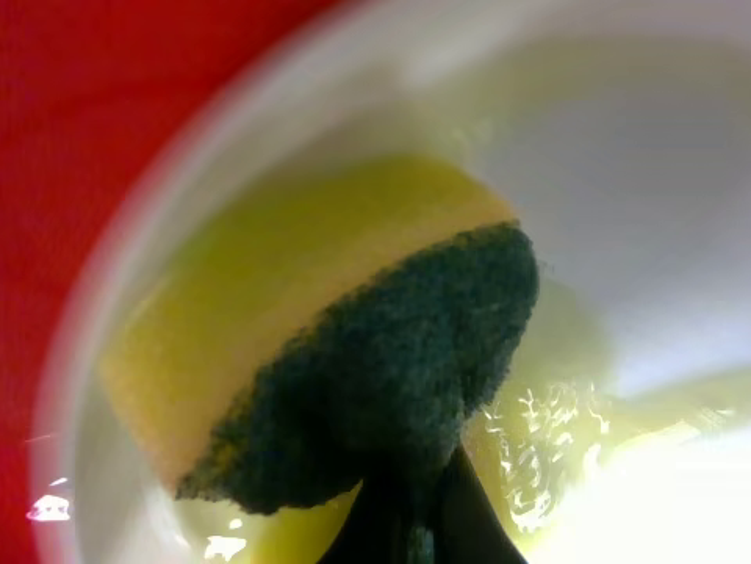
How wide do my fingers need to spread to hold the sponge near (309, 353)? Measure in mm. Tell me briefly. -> The sponge near (309, 353): about 58 mm.
